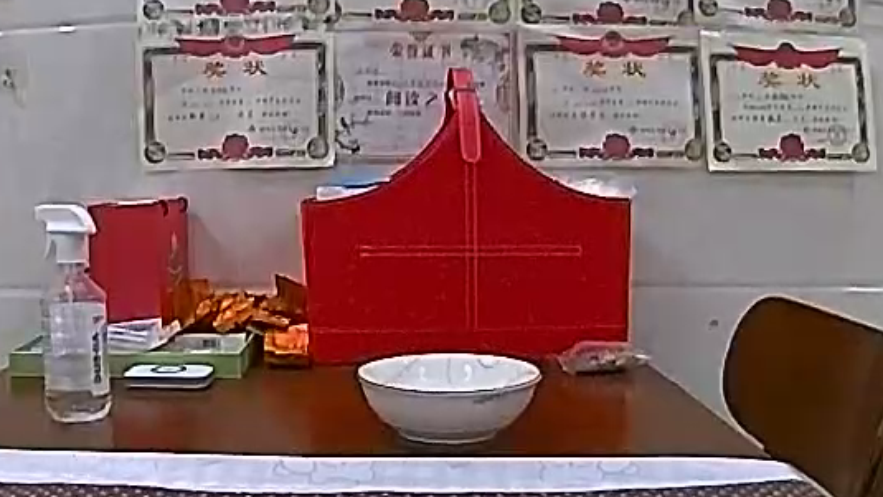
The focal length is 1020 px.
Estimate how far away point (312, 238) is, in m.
1.270
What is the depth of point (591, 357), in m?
1.192
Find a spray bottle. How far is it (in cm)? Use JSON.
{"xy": [73, 316], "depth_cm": 100.5}
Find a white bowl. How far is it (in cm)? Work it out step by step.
Position in the image: (449, 397)
Endpoints: (367, 398), (530, 398)
Size in the image = 530 - 367 = 163 px
Actual size ≈ 14.6 cm
Distance = focal length × actual size / size in the image = 1020 × 14.6 / 163 = 91.4 cm
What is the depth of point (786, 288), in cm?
140.7
